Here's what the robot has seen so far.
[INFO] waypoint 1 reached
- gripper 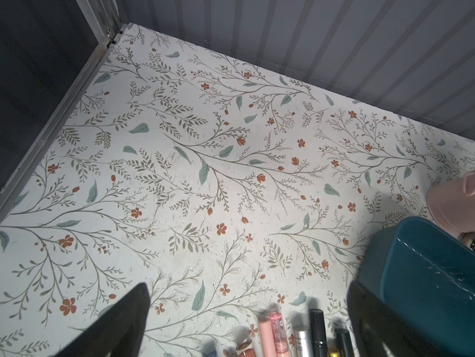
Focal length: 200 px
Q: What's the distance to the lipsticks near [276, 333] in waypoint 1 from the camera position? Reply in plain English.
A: Somewhere near 265 millimetres.
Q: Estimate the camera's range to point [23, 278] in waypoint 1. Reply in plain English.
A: 264 millimetres, roughly.
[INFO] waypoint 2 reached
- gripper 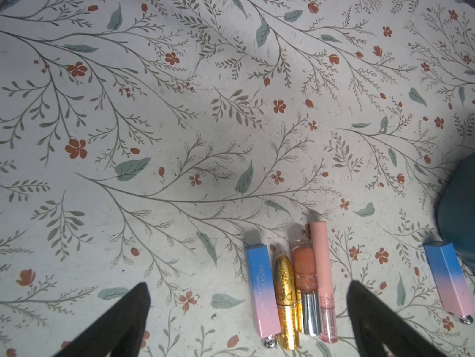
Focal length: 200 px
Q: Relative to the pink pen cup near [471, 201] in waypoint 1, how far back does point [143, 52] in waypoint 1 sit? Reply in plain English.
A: Estimated 94 millimetres.
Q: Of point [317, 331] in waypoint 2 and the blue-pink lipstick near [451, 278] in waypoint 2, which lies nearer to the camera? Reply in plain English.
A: Point [317, 331] in waypoint 2 sits closer.
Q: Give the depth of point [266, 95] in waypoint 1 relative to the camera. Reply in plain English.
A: Around 407 millimetres.
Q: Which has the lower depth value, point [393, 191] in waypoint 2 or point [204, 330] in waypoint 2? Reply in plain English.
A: Point [204, 330] in waypoint 2, it seems.
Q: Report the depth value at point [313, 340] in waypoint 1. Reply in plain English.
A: Estimated at 268 millimetres.
